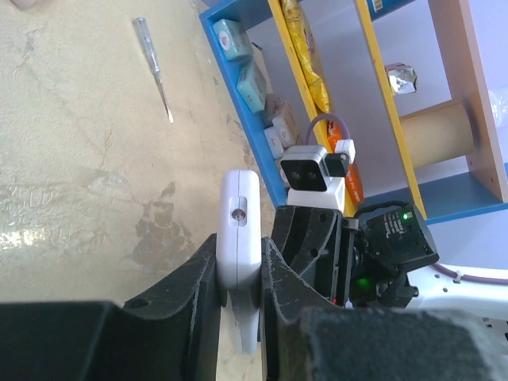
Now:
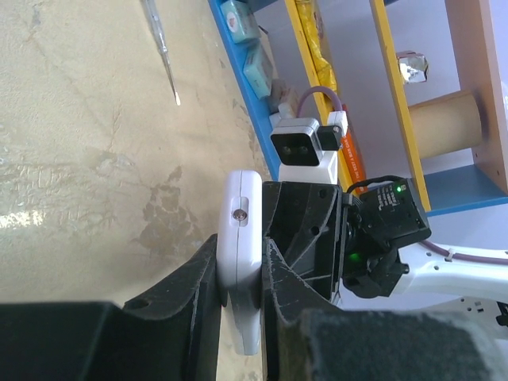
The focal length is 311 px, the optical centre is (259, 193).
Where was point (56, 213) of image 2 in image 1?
[48, 231]
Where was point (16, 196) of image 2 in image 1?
[7, 216]
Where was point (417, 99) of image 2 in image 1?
[408, 110]
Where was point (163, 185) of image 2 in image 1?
[156, 201]
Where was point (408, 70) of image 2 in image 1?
[397, 81]
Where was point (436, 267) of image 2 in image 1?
moved
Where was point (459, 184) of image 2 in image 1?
[454, 192]
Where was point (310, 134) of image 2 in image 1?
moved
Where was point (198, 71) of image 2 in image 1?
[190, 88]
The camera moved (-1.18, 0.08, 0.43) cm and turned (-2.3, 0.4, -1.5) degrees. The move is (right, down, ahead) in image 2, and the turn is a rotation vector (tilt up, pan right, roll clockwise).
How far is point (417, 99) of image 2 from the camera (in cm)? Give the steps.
Match in image 1: (408, 110)
Lens distortion: small
With the camera's turn undone = (408, 110) rotated by (2.3, -0.4, 1.5) degrees = (409, 101)
Shift in x = 409 - 417 = -8 px, too small to triangulate
Depth by eye ~ 77.1 cm
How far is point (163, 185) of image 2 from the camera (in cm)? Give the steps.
Match in image 1: (156, 201)
Lens distortion: small
With the camera's turn undone = (156, 201) rotated by (2.3, -0.4, 1.5) degrees = (154, 186)
Shift in x = 154 - 163 = -9 px, too small to triangulate
Depth by eye ~ 34.3 cm
